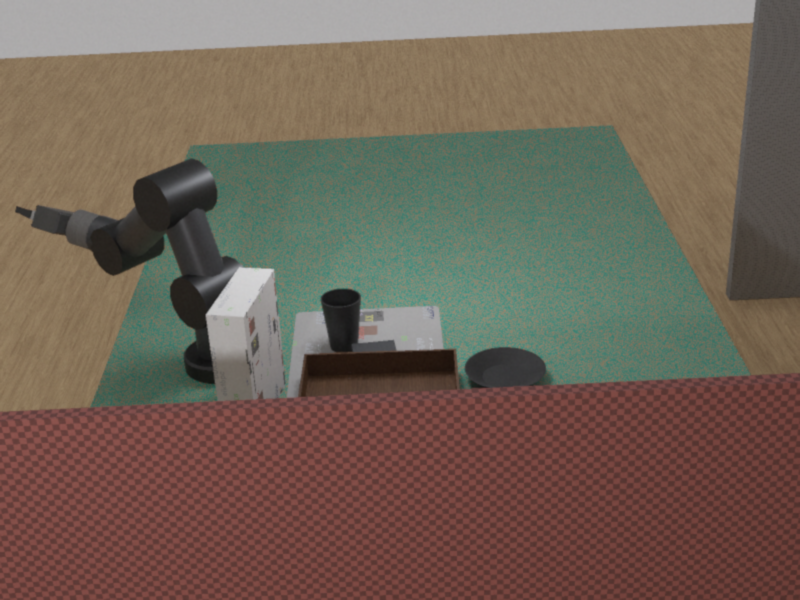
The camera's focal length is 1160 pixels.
Q1. Which would the camera see as farther away: pixel 73,242 or the box at 247,338?
A1. Pixel 73,242.

Q2. Can you tell how far the cup at 342,318 is from the camera? Roughly is fine.
A2. 211 cm.

Q3. The cup at 342,318 from pixel 271,387, distance? Roughly is fine.
A3. 21 cm.

Q4. Please estimate how far pixel 73,242 lies from the box at 247,338. Roughly is fine.
A4. 65 cm.

Q5. Give an estimate of the distance between the plate at 505,367 and pixel 178,298. Roughly is fine.
A5. 59 cm.

Q6. Please report the distance between the lens and the plate at 505,367. Roughly is fine.
A6. 207 cm.

Q7. How far away does pixel 221,404 sit from the point where this was shot? Roughly is fine.
A7. 131 cm.

